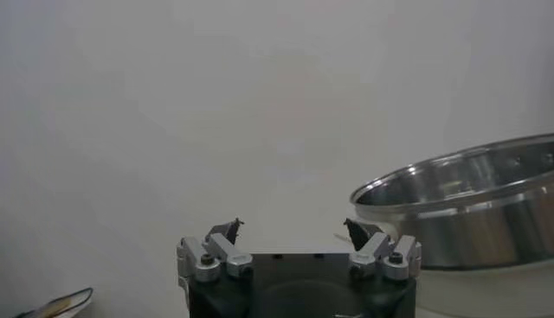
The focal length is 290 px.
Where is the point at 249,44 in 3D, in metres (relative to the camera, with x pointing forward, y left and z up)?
(0.657, 0.063, 0.275)

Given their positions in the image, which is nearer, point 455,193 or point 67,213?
point 455,193

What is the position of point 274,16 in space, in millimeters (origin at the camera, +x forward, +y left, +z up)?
(658, 5, 340)

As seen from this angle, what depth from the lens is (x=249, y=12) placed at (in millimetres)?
649

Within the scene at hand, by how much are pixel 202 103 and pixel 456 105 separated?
65.2 centimetres

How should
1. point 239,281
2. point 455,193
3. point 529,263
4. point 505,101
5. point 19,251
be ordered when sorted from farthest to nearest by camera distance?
point 505,101 > point 19,251 > point 455,193 > point 529,263 > point 239,281

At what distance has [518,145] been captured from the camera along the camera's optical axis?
0.438 metres

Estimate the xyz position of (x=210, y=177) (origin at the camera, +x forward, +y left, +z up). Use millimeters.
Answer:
(674, 156, -33)

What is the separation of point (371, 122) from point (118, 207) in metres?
0.644

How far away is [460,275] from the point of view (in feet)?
0.908

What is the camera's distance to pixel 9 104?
61.1cm

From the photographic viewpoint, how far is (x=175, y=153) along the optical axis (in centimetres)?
66.1

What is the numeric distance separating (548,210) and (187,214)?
0.624 meters

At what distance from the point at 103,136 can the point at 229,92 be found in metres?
0.301

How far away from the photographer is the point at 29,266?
650 mm

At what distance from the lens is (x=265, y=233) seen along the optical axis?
0.694 m

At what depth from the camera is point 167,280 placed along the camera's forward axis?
67.5 cm

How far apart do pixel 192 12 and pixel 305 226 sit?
1.840 ft

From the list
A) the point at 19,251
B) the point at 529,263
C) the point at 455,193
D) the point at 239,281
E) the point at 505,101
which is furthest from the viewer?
the point at 505,101

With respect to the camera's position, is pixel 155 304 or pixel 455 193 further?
pixel 155 304

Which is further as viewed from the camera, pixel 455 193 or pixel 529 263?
pixel 455 193

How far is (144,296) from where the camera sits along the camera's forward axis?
0.672 m

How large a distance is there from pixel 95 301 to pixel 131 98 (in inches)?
18.88
